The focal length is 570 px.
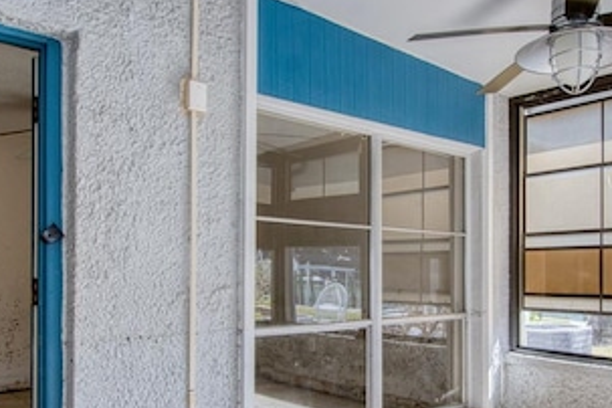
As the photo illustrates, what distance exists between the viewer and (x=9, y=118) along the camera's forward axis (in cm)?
571

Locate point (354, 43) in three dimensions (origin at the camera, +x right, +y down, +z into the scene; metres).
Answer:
(0.31, -0.98, 3.52)

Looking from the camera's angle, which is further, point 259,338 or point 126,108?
point 259,338

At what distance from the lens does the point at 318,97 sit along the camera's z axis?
131 inches

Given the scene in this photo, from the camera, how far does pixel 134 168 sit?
2604 mm

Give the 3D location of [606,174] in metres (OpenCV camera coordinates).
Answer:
(2.16, -0.21, 3.89)

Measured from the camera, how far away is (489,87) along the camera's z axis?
3.04 m

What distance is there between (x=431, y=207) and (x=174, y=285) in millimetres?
2173

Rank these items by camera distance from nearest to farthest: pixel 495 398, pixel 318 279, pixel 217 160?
pixel 217 160 < pixel 318 279 < pixel 495 398

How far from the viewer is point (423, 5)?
312cm

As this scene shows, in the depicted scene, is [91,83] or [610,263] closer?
[91,83]

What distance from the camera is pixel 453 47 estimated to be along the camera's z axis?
365 cm

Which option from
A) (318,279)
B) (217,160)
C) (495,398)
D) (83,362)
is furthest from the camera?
(495,398)

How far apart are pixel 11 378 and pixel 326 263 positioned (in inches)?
170

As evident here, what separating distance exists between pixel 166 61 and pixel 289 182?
37.7 inches

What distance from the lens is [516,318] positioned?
4333 millimetres

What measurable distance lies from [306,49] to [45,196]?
1591mm

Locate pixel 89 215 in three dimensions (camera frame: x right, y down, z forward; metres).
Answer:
(-0.89, 0.05, 2.47)

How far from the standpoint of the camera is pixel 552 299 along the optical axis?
13.6ft

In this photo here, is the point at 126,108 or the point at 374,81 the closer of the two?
the point at 126,108

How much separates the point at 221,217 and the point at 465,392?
8.39ft

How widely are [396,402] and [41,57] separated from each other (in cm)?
296

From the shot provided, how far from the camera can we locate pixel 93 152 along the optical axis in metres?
2.51
